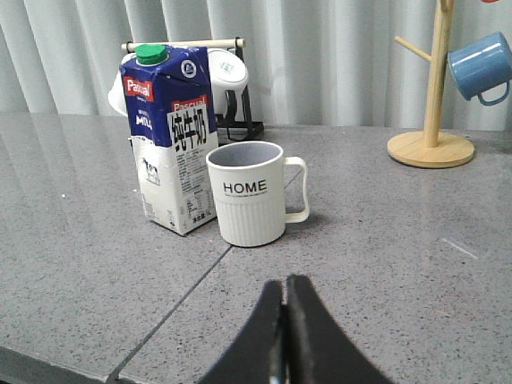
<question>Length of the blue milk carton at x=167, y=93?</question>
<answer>roughly 20.6 cm</answer>
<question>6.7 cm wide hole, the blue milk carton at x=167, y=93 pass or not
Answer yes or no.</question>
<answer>no</answer>
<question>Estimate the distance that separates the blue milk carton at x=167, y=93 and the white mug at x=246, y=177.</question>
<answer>roughly 11.7 cm</answer>
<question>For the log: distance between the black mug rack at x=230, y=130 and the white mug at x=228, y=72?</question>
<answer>roughly 17.5 cm</answer>
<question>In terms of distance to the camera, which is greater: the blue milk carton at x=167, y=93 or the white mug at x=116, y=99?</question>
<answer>the white mug</answer>
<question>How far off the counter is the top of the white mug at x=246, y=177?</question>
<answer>roughly 9.6 cm</answer>
